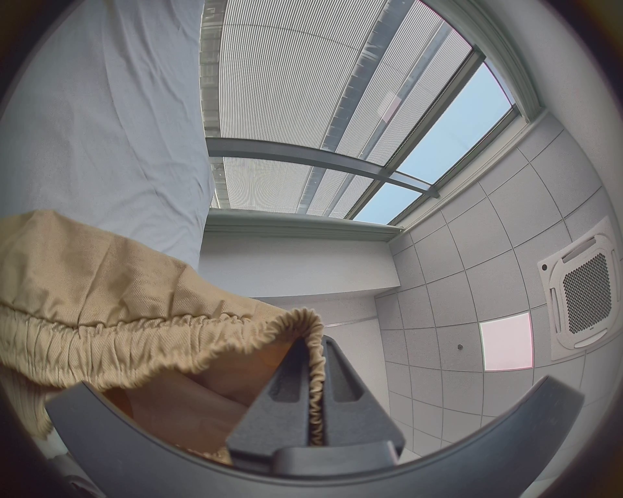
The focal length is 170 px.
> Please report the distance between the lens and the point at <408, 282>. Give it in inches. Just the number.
94.5
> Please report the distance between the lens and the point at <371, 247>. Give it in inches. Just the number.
104.8
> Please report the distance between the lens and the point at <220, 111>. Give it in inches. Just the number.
35.0
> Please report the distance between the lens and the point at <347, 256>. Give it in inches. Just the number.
96.1
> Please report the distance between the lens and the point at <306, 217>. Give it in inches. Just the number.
75.9
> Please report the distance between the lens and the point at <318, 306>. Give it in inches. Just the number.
105.1
